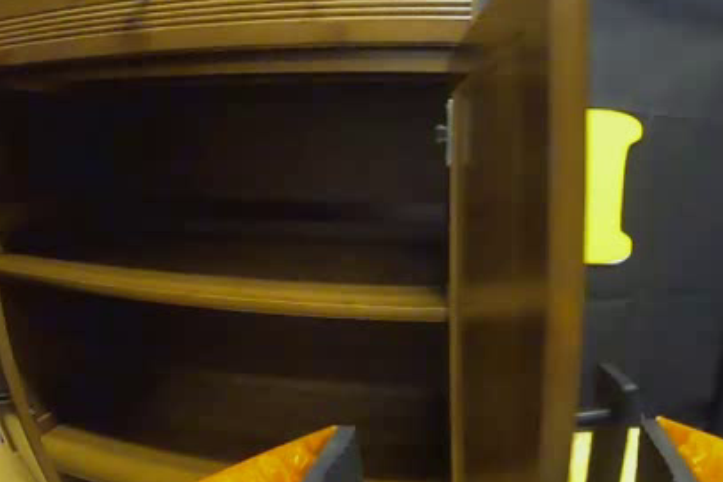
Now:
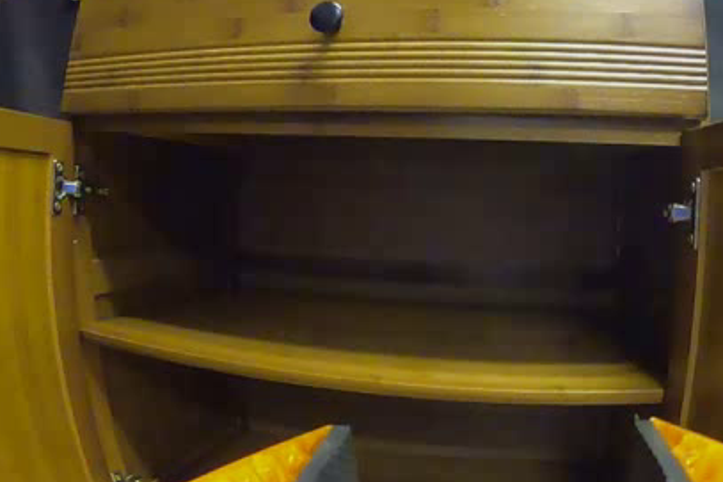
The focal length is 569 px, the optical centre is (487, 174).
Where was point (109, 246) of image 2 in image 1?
[4, 191]
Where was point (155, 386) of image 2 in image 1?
[39, 310]
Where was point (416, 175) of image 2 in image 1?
[277, 119]
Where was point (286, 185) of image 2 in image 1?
[164, 134]
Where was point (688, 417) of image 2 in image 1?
[464, 327]
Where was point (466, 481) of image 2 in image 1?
[335, 410]
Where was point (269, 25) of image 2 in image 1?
out of view
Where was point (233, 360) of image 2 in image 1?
[90, 279]
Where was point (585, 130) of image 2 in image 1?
[357, 60]
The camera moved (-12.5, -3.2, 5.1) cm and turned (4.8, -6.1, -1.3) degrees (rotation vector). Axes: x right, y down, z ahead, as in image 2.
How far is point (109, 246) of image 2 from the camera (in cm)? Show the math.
In image 1: (4, 191)
Lens distortion: too large to triangulate
Depth: about 46.9 cm
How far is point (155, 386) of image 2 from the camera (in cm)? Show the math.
In image 1: (39, 310)
Lens distortion: too large to triangulate
Depth: about 53.9 cm
